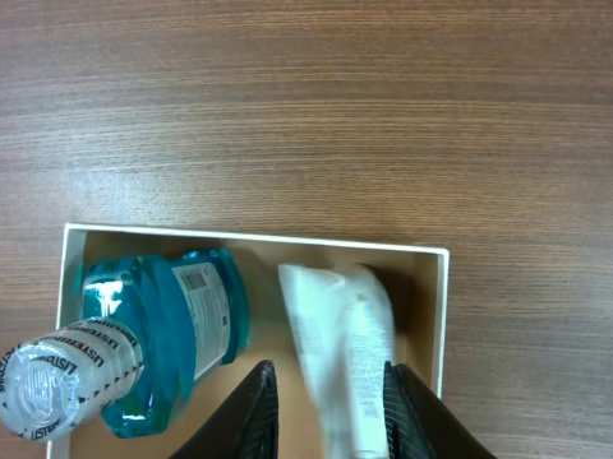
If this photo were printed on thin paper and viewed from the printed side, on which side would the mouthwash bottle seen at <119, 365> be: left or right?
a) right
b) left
b
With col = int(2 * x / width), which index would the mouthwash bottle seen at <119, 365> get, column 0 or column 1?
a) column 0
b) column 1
a
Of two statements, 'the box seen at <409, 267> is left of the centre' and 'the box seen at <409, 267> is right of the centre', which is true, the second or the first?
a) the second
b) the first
a
